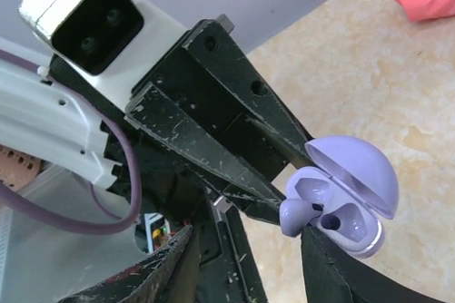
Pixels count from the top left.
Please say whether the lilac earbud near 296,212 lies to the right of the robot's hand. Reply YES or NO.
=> YES
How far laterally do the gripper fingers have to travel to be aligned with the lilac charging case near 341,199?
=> 3.7 centimetres right
